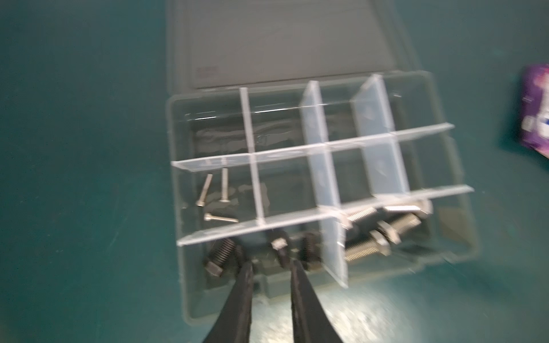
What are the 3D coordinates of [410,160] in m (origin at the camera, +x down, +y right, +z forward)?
(-0.007, 0.183, 0.254)

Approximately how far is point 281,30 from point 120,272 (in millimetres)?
332

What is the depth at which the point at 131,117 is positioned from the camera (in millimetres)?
227

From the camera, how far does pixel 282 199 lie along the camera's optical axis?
0.23 metres

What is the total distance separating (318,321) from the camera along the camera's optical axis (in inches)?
2.54

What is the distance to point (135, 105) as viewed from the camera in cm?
22.9

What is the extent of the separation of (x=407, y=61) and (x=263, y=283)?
33.9 centimetres

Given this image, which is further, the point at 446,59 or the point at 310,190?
the point at 446,59

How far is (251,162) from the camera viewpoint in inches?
6.98

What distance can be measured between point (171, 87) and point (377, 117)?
245 mm

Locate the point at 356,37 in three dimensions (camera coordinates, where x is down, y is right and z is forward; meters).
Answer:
(-0.168, 0.118, 0.269)

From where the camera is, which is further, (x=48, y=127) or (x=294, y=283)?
(x=48, y=127)

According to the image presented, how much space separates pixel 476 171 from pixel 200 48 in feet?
1.32

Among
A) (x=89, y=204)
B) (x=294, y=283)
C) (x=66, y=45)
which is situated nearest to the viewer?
(x=294, y=283)

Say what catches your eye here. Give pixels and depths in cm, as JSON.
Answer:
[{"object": "black bolts", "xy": [221, 252], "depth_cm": 20.1}]

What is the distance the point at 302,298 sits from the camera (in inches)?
2.91

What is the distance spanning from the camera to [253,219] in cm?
22.0

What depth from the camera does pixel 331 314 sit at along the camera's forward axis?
0.719 feet
